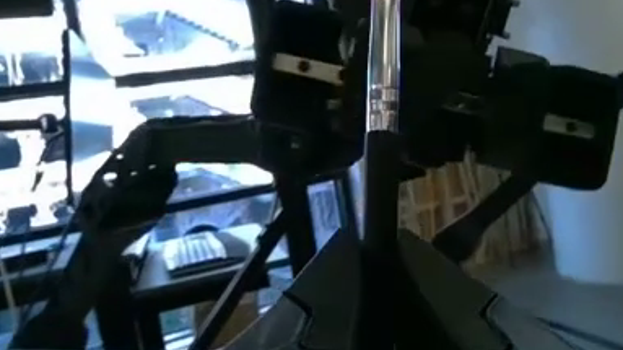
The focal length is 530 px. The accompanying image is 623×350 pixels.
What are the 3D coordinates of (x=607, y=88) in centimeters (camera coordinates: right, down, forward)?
(15.1, -4.4, 26.4)

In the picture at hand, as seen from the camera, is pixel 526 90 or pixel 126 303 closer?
pixel 526 90

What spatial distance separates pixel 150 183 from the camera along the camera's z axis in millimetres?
520

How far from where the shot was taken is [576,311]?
2927 millimetres

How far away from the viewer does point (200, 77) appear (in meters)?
3.473

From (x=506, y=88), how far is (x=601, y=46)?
10.579 feet

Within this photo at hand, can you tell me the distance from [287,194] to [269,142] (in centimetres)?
37.7

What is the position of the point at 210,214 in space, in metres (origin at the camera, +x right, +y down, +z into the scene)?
(-0.680, 0.261, 3.583)

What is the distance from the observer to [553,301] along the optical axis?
311.5 centimetres

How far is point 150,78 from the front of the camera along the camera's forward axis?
3.375 m

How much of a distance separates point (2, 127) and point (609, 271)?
10.875 ft

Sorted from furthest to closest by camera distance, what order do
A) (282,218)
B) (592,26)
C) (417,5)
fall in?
(592,26), (282,218), (417,5)

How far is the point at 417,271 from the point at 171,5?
11.746 feet

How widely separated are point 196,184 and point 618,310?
8.664ft

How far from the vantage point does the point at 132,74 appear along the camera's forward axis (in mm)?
3334

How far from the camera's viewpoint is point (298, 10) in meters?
0.260

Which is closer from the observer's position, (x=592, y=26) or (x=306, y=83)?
(x=306, y=83)

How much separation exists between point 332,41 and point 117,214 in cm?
33.5

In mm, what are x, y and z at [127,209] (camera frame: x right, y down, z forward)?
(-180, 33, 519)

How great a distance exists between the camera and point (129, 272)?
1148mm

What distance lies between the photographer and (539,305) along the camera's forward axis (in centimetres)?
309.9

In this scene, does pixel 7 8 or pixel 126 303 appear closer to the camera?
pixel 126 303

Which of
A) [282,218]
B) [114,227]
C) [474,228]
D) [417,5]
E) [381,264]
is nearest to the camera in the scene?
[381,264]
